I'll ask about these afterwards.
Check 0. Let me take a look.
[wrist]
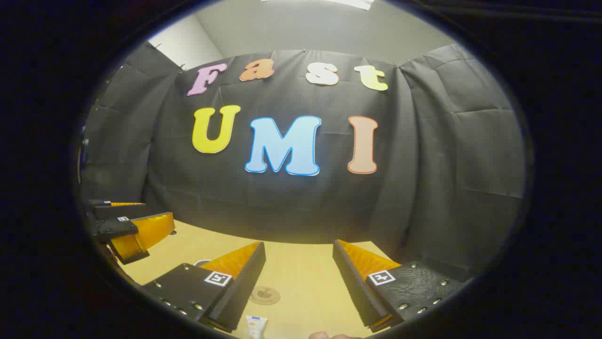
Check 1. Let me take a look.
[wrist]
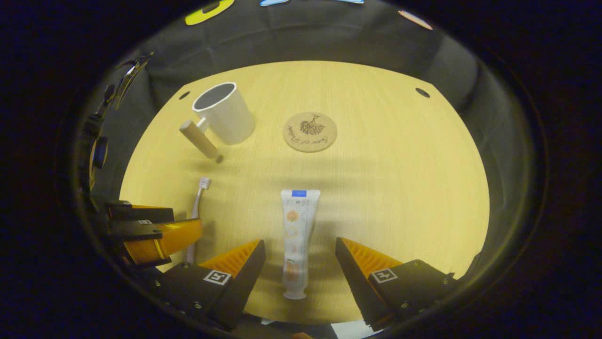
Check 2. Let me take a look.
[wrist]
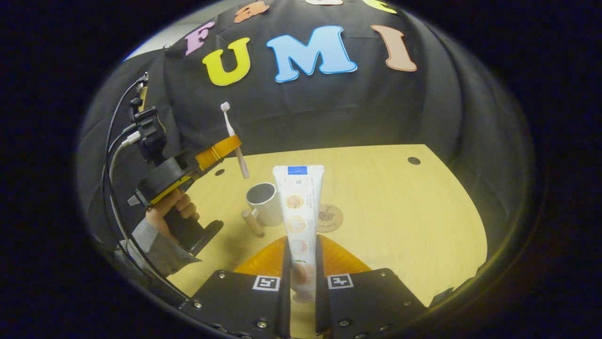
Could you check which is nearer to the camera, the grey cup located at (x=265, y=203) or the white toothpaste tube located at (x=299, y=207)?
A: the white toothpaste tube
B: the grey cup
A: the white toothpaste tube
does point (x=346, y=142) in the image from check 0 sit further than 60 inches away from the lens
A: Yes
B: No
B: No
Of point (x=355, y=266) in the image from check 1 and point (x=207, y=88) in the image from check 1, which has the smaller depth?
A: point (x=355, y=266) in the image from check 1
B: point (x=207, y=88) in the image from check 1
A: point (x=355, y=266) in the image from check 1
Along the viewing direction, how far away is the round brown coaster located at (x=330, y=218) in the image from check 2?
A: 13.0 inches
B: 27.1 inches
A: 13.0 inches
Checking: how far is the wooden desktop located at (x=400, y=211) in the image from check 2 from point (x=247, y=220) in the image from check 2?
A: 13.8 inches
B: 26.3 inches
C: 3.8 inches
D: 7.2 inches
A: 13.8 inches
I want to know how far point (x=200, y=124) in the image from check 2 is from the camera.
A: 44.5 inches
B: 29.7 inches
B: 29.7 inches
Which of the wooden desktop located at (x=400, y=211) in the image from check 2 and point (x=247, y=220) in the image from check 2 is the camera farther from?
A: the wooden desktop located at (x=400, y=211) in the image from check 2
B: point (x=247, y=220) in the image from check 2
A: the wooden desktop located at (x=400, y=211) in the image from check 2
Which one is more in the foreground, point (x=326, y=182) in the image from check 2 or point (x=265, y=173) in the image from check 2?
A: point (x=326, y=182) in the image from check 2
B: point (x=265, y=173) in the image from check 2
A: point (x=326, y=182) in the image from check 2
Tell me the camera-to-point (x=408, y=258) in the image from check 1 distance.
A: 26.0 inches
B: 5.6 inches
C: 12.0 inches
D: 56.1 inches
B: 5.6 inches
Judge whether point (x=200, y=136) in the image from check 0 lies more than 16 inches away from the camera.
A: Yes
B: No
A: Yes
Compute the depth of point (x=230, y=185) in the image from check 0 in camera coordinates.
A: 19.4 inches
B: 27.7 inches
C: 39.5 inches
B: 27.7 inches
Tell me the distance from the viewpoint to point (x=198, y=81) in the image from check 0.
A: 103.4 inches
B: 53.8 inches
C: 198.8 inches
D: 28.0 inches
D: 28.0 inches
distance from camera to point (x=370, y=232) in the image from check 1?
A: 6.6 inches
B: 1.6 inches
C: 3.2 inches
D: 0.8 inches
A: 6.6 inches
